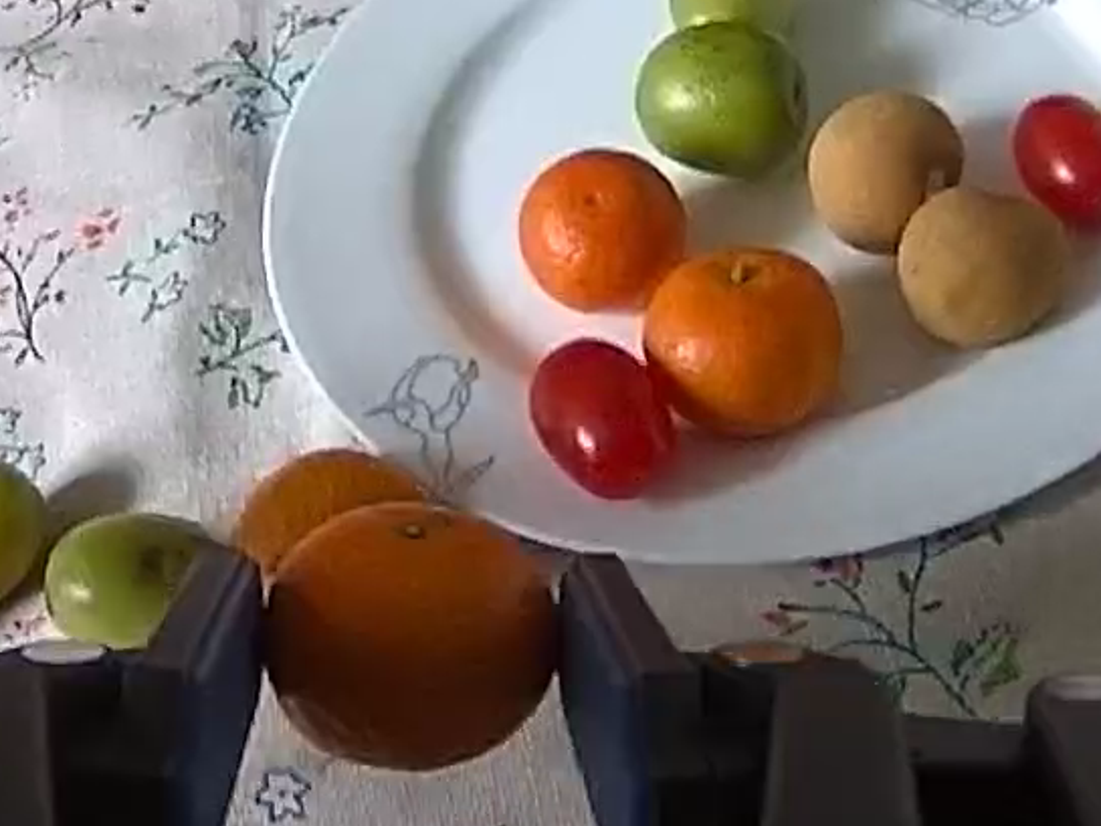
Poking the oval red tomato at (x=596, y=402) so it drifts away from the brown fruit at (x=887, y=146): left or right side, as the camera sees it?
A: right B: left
A
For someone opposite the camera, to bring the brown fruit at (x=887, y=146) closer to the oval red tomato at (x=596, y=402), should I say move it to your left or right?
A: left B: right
B
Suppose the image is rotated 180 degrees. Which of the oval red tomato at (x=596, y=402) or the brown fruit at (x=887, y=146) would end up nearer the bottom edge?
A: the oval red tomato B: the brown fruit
B
